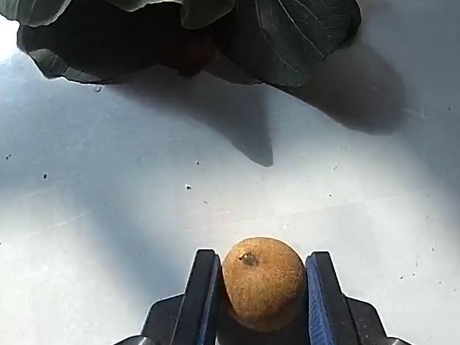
sensor-to-small brown fruit distance	107 millimeters
width across the small brown fruit	21 millimeters
direct distance the small brown fruit @ x=262, y=294–the table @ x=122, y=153	69 millimeters
the table depth from viewpoint	144 millimeters
